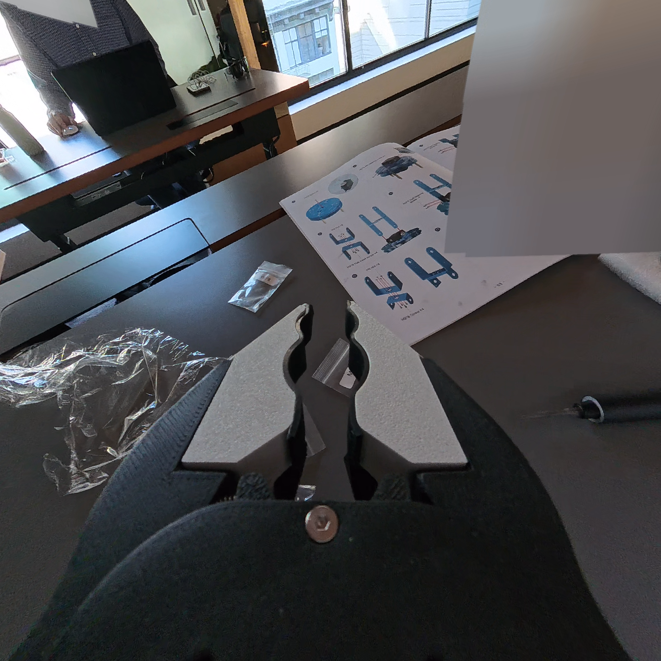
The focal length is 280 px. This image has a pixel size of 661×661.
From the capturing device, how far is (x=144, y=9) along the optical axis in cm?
183.5

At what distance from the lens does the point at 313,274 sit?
290 millimetres

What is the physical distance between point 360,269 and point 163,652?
272 millimetres

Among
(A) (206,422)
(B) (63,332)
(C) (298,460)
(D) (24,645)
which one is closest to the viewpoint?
(D) (24,645)

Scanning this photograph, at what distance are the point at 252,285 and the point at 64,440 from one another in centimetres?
20.3

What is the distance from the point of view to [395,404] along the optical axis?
0.078 metres

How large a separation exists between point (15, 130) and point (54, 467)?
1465mm

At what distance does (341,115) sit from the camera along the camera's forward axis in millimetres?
3122

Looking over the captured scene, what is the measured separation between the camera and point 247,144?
1.083 meters

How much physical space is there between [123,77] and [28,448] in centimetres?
126.8

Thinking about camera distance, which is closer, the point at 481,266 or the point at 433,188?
the point at 481,266

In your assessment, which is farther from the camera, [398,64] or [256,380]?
[398,64]

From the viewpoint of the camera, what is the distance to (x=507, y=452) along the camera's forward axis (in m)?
0.066

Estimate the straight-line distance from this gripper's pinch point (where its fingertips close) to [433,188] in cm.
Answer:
25.5

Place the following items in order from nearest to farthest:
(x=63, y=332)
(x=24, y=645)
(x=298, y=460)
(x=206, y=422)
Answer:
(x=24, y=645) < (x=206, y=422) < (x=298, y=460) < (x=63, y=332)

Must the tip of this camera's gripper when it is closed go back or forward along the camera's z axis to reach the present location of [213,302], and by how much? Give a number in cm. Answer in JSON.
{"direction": "forward", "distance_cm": 13.9}

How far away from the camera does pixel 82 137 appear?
1.087 m

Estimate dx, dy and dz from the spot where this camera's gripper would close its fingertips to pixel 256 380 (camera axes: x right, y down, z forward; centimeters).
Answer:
(-2.3, 3.0, -6.6)

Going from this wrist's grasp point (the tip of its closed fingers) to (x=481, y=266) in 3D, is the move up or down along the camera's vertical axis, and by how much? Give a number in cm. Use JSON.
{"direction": "up", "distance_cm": 4.3}

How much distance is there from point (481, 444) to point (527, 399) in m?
0.149

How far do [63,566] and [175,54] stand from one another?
304.6cm

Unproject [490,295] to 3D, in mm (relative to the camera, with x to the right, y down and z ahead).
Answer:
(133, -29, 231)

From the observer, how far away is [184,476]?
0.202ft

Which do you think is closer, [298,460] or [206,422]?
[206,422]

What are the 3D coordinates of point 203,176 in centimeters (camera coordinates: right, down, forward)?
(-62.5, -75.9, 137.0)

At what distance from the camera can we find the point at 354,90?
304.0cm

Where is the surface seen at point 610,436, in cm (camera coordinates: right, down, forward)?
(16.4, 6.2, 16.3)
